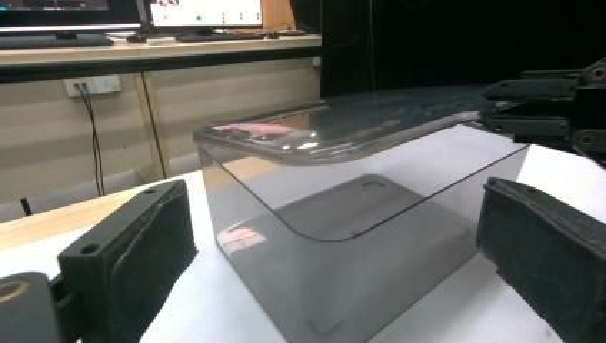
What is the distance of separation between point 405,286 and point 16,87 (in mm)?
1348

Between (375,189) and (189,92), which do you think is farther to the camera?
(189,92)

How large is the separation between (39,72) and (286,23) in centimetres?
148.3

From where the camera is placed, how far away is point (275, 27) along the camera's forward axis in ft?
6.278

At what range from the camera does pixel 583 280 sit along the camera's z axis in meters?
0.062

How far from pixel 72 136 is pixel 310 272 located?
134.1 cm

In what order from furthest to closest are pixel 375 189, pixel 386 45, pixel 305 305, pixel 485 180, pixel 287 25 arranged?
pixel 287 25, pixel 386 45, pixel 375 189, pixel 485 180, pixel 305 305

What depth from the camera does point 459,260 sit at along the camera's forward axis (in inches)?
9.45

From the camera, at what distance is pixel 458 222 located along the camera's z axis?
0.666 ft

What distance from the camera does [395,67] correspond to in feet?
4.788

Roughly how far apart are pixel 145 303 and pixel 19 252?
11.41 inches

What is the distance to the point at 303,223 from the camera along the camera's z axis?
30.6cm

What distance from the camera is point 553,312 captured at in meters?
0.070

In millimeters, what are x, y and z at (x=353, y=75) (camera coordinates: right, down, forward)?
(241, -449, 1443)

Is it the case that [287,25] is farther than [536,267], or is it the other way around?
[287,25]

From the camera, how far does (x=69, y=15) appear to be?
4.253ft

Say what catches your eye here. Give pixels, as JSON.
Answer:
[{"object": "box", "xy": [343, 236]}]

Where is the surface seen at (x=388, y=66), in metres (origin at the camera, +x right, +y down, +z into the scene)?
(0.399, -0.486, 1.433)
